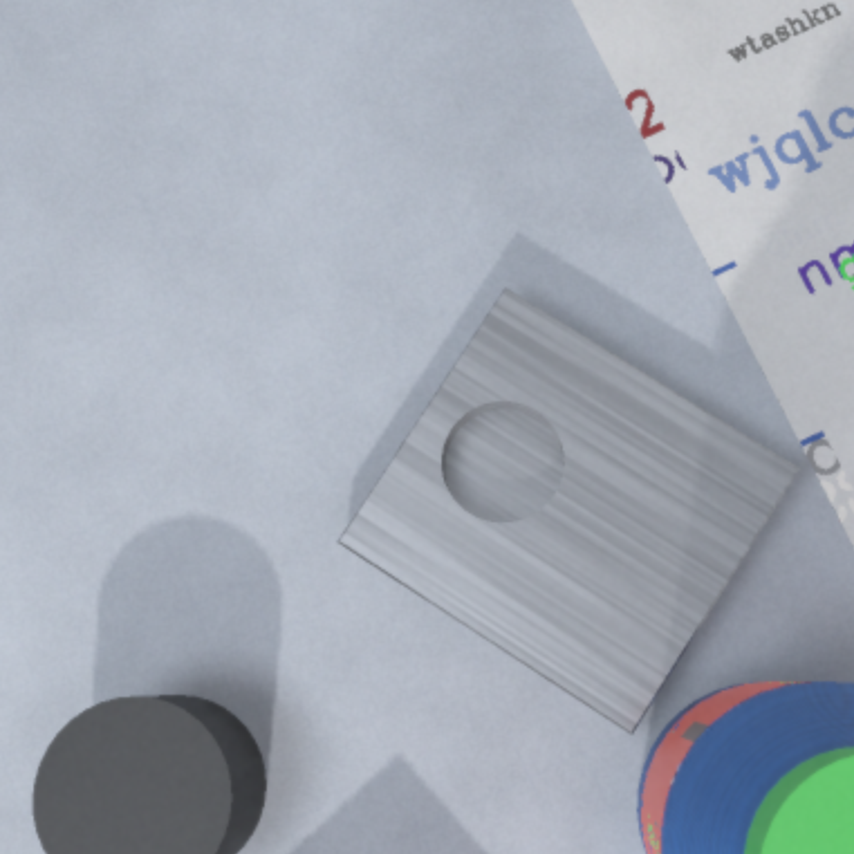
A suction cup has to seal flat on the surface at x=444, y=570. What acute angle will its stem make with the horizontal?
90 deg
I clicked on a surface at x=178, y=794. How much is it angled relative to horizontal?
0 deg
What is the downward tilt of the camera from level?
79 deg
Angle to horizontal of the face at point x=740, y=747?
64 deg
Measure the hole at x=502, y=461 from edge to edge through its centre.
2 centimetres
